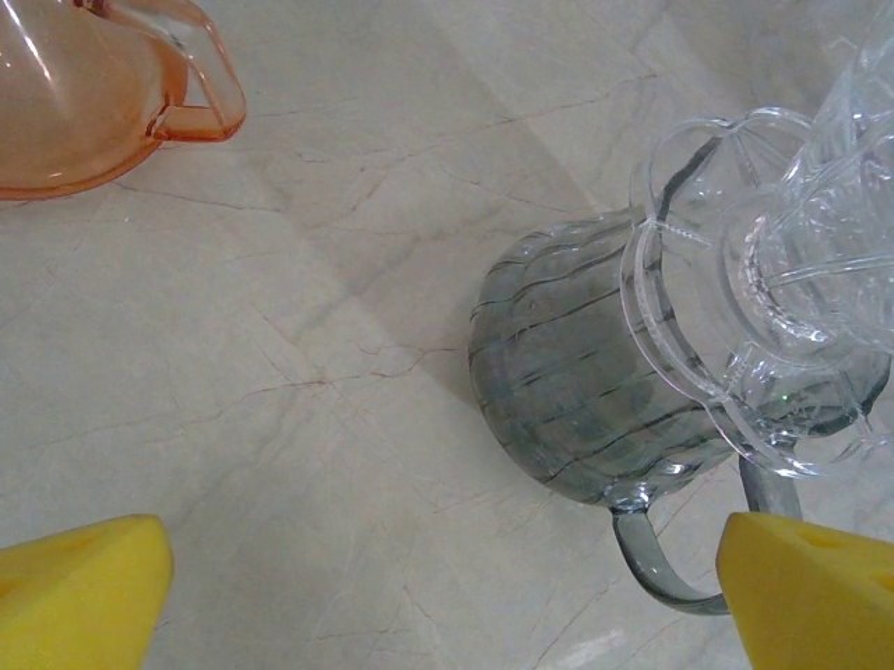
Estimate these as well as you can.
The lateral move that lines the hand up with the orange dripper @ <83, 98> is 11.3 centimetres to the left.
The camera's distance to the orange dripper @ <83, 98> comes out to 17.1 centimetres.
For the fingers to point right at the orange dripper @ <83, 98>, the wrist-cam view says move up.
